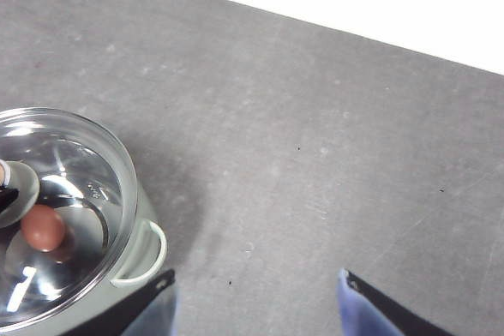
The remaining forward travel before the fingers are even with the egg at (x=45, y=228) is 27.3 centimetres.
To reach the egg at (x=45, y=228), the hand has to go left.
